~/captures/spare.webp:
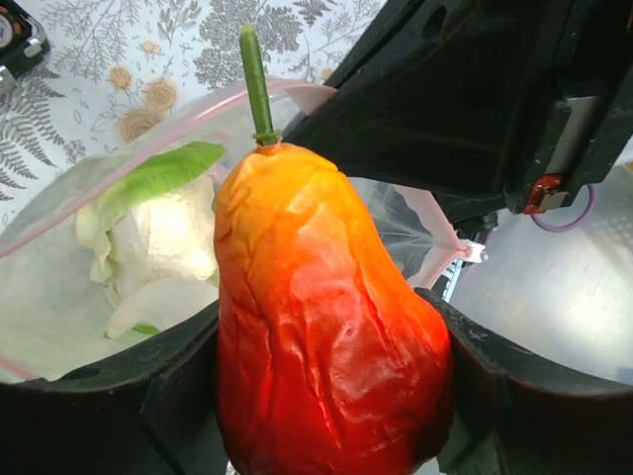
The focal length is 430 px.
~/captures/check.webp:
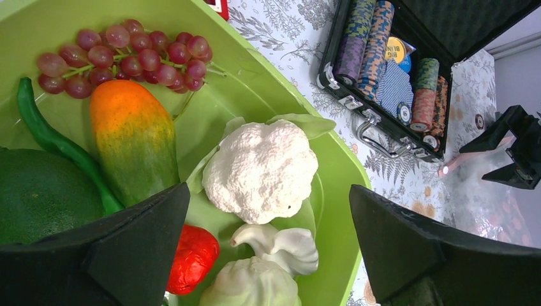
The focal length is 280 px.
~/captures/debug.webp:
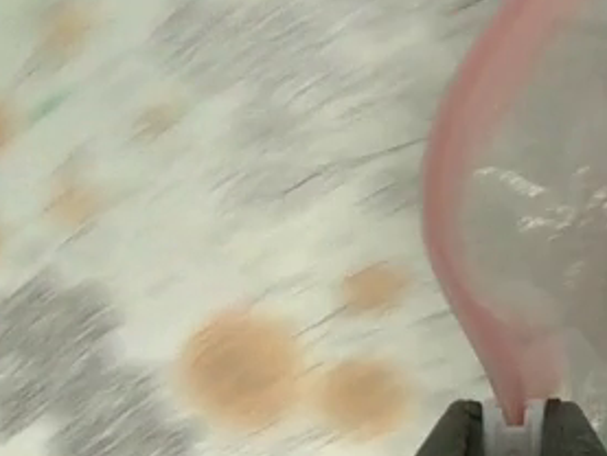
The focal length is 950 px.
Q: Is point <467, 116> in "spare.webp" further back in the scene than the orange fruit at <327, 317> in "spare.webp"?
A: yep
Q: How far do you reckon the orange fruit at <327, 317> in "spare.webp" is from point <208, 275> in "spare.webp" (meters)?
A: 0.187 metres
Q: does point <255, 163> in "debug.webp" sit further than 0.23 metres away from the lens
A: yep
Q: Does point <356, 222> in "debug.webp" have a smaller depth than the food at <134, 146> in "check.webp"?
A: nope
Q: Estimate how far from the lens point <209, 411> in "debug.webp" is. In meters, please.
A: 0.336 metres
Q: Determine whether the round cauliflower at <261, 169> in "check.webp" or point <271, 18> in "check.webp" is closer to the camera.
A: the round cauliflower at <261, 169> in "check.webp"
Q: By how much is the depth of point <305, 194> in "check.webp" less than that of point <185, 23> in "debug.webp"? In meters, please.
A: 0.061 metres
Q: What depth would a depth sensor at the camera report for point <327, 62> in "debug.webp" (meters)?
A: 0.328 metres
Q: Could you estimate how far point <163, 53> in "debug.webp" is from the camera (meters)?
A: 0.337 metres
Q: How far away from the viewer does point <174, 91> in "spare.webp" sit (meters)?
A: 0.434 metres
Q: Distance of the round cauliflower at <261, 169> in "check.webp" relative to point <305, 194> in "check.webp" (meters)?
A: 0.060 metres
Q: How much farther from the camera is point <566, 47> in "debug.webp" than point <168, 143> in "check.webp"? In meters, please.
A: 0.085 metres
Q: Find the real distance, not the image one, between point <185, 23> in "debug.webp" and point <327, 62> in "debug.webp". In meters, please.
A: 0.048 metres
